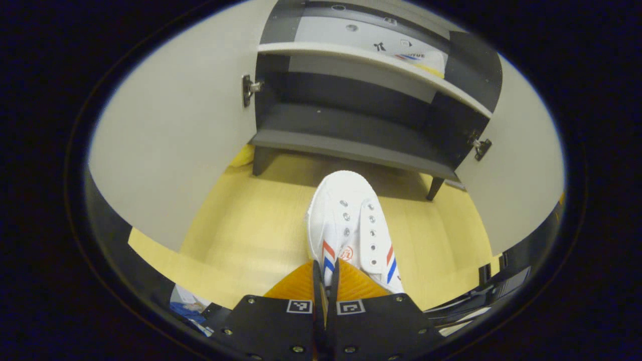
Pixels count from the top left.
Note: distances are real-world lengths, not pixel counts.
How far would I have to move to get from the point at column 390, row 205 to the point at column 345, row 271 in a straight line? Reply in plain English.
Taking depth into account, the point at column 390, row 205 and the point at column 345, row 271 are 21.0 centimetres apart.
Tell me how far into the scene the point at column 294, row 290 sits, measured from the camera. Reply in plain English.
From the lens, the point at column 294, row 290 is about 7.6 centimetres away.
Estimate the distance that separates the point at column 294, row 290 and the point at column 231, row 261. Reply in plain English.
A straight line from the point at column 294, row 290 to the point at column 231, row 261 would be 13.9 centimetres long.
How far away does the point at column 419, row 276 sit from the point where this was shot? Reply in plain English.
Relative to the camera, the point at column 419, row 276 sits at a depth of 17.1 centimetres.
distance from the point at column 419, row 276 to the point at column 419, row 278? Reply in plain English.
In the real scene, the point at column 419, row 276 and the point at column 419, row 278 are separated by 0.4 centimetres, point to point.
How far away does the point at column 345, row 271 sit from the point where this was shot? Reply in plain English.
Seen from the camera, the point at column 345, row 271 lies at a depth of 9.6 centimetres.
